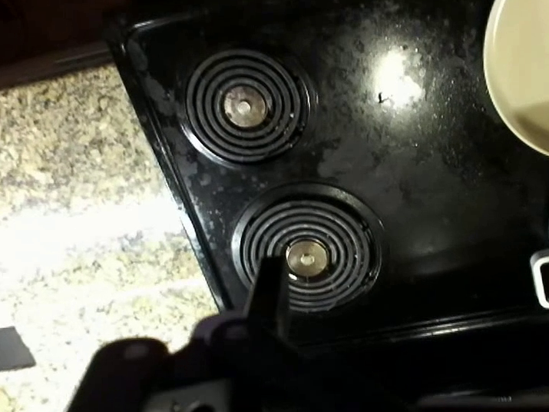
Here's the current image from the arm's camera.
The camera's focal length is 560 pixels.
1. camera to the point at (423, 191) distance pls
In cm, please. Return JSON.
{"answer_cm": 75.7}
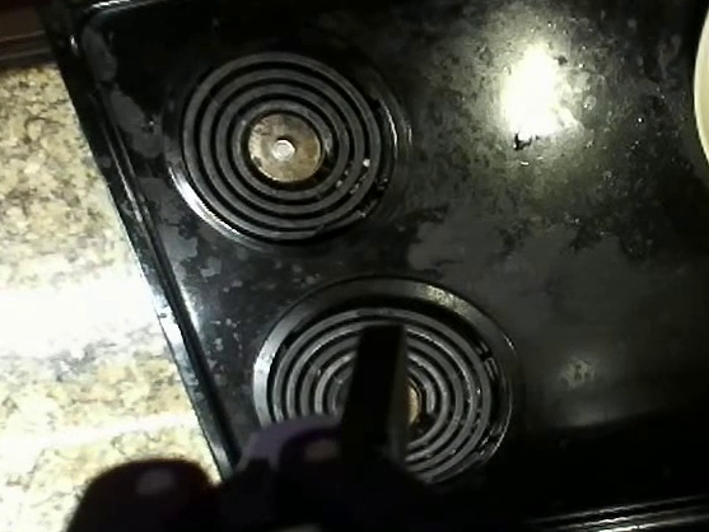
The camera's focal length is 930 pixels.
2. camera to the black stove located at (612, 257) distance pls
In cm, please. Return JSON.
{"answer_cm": 72.0}
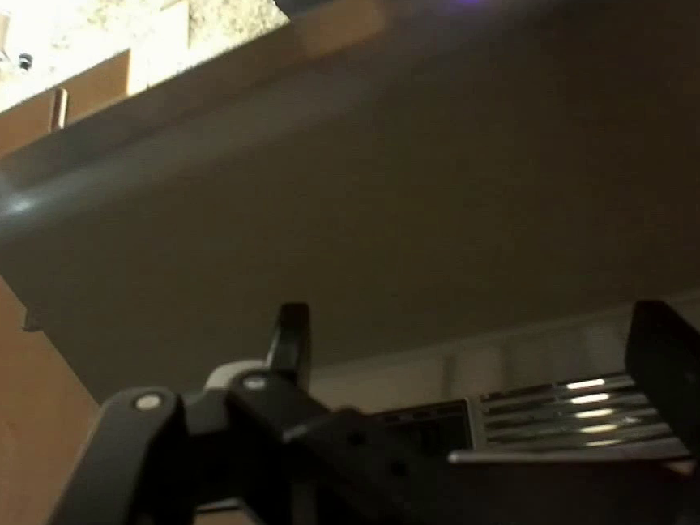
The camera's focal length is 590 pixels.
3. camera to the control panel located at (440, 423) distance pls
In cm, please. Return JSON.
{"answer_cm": 28.7}
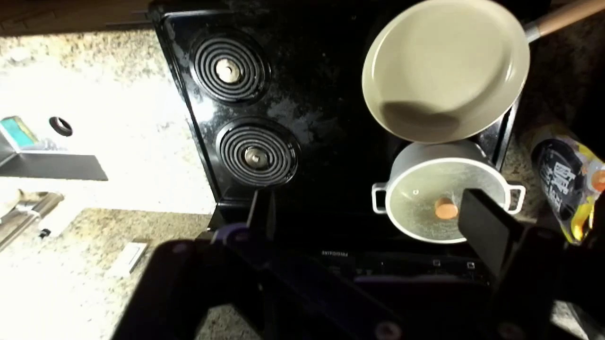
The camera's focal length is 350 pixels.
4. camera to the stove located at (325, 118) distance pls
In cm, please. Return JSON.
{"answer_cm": 80.0}
